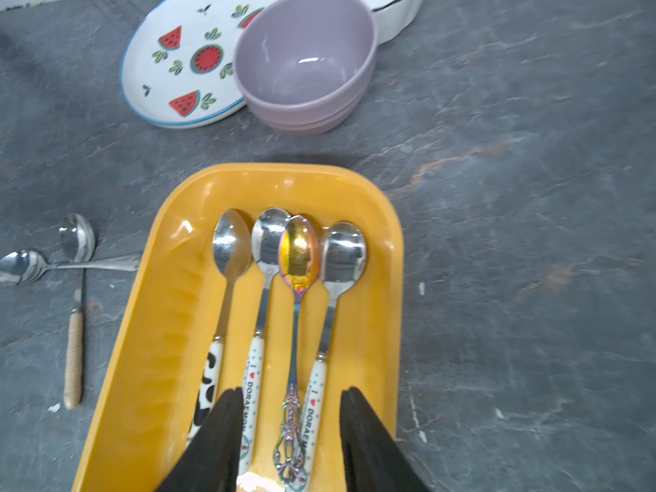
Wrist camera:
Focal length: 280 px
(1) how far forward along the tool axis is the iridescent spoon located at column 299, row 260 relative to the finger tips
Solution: 12.1cm.
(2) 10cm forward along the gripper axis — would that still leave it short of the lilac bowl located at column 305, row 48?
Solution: Yes.
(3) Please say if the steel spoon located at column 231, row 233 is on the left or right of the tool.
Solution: Left.
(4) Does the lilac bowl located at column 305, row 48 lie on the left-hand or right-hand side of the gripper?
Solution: Right.
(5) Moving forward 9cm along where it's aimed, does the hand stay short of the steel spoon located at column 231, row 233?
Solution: Yes.
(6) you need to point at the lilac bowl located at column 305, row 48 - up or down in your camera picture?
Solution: Up.
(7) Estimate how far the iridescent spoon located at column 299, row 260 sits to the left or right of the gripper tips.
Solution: 0.6cm to the right.
